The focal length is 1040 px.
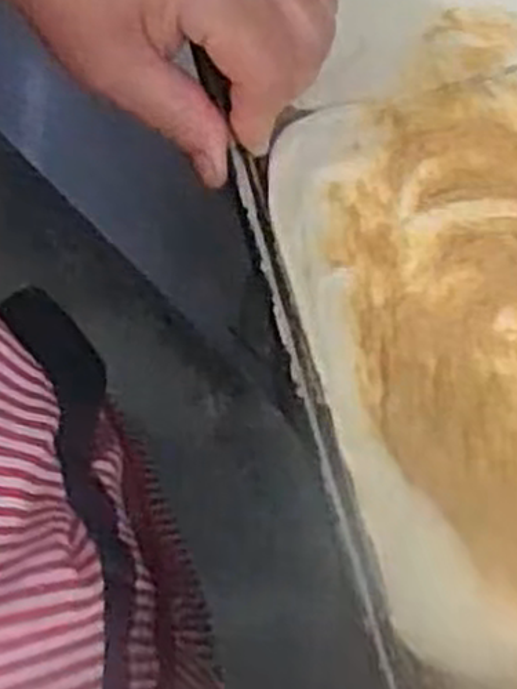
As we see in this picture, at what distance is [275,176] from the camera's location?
14.77 inches

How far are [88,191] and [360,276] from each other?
703mm

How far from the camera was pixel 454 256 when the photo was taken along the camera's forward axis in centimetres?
36.8

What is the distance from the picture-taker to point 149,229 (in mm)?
1027

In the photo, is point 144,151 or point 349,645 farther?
point 349,645

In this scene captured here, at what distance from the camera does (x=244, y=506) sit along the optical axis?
4.460 ft

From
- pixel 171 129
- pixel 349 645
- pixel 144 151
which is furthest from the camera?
pixel 349 645

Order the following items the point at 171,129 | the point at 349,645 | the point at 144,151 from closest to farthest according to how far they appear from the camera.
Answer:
the point at 171,129 → the point at 144,151 → the point at 349,645

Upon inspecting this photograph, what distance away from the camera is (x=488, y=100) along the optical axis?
0.381 meters

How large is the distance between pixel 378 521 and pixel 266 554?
3.344ft

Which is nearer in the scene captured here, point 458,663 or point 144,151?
point 458,663

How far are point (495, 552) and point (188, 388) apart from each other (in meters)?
1.012

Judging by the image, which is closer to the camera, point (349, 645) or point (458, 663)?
point (458, 663)

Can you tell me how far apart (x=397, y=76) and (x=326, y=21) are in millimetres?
53

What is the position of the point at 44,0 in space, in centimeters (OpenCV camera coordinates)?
(-6.9, -11.1, 31.9)

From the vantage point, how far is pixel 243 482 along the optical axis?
1.357 metres

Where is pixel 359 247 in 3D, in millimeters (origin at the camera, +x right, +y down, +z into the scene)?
(35, -34, 369)

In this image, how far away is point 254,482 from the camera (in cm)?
135.8

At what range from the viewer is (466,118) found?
1.245 ft

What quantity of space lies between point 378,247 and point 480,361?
51 mm

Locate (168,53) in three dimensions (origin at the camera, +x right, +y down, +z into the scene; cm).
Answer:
(-2.9, -9.5, 32.9)

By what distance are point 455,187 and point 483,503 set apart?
0.352 feet

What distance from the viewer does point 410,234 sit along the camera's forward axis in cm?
37.0
